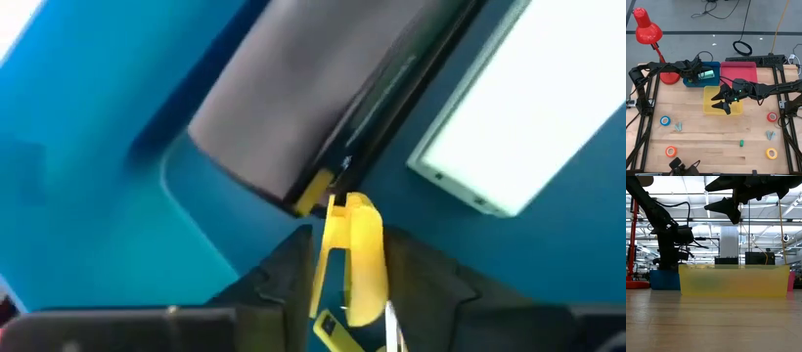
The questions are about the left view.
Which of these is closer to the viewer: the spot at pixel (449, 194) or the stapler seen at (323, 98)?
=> stapler seen at (323, 98)
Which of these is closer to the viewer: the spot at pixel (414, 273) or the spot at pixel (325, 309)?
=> spot at pixel (414, 273)
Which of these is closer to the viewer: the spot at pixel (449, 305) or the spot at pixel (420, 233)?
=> spot at pixel (449, 305)
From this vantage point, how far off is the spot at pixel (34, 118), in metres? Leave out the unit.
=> 0.087
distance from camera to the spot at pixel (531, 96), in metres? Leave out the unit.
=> 0.067
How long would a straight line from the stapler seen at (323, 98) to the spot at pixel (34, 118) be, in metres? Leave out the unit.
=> 0.083
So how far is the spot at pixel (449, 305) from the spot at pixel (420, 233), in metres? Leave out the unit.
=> 0.053
